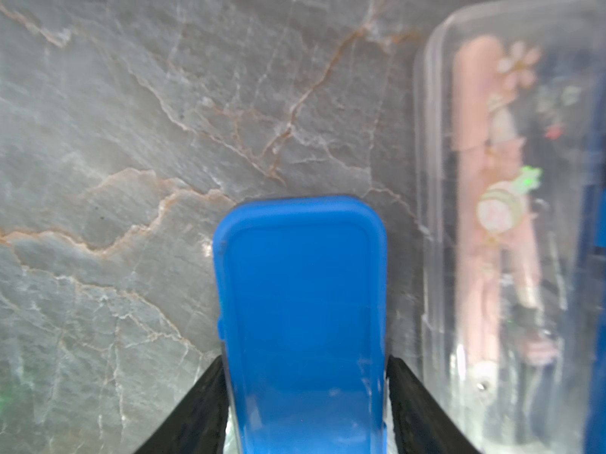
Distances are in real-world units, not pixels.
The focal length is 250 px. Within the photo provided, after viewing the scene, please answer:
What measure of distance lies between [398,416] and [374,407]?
16 millimetres

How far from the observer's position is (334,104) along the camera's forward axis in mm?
76

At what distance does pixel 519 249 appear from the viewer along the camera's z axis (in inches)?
3.12

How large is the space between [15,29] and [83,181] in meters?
0.041

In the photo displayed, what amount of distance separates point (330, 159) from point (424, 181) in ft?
0.101

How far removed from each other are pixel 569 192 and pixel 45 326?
0.607 ft

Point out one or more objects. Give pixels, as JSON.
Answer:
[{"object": "blue case", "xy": [301, 294]}]

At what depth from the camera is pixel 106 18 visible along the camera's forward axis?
2.85 inches

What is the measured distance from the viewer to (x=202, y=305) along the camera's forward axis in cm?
9.3

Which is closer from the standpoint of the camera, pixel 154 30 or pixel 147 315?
pixel 154 30

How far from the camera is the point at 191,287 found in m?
0.092

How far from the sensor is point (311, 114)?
3.03 inches

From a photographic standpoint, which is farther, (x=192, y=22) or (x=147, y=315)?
(x=147, y=315)

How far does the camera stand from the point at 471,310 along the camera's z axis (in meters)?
0.082

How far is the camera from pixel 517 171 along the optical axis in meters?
0.076

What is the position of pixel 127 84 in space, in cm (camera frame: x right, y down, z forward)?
(-5.2, -4.0, 7.6)

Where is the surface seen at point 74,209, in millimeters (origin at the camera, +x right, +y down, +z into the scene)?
(-76, -5, 86)
